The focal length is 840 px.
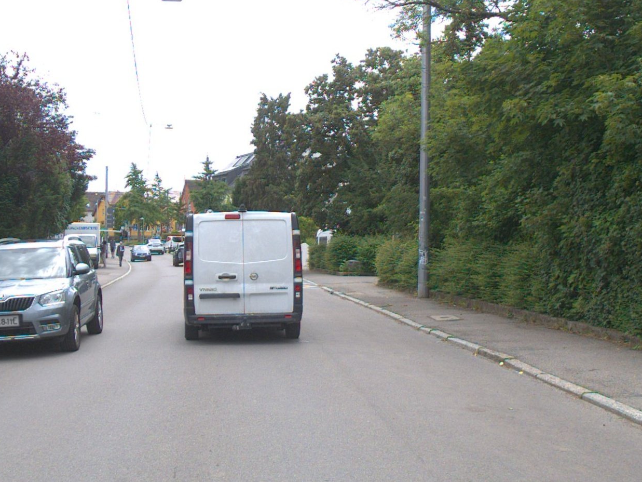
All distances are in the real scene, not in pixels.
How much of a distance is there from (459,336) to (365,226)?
27.4 meters

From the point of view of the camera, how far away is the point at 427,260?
2333 centimetres

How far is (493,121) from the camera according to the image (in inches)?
677

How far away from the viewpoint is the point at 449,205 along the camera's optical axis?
24131 mm

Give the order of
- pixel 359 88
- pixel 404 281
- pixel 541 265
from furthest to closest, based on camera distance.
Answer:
1. pixel 359 88
2. pixel 404 281
3. pixel 541 265

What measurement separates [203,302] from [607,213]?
631 cm

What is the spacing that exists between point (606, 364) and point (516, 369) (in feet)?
3.50

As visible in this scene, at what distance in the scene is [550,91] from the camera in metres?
14.1

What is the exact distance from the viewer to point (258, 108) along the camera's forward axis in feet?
247

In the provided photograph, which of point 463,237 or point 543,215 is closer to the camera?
point 543,215

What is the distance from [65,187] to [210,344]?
1731cm

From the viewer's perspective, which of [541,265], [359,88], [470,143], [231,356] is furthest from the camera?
[359,88]

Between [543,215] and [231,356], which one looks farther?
[543,215]

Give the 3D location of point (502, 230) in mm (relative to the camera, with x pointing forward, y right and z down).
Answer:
(19260, 4089, -236)

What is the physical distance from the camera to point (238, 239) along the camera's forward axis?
12.3 m

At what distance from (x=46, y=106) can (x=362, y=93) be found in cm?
2271

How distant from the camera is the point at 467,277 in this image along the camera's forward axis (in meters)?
20.7

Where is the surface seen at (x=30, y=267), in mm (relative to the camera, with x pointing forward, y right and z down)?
(13920, -4915, 433)

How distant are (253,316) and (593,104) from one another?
19.1ft

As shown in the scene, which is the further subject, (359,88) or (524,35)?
(359,88)

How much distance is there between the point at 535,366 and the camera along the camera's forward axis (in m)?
10.4

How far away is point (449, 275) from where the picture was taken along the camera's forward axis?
22.0m

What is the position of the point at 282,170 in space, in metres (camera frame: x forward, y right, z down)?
(75.03, -3.48, -6.01)
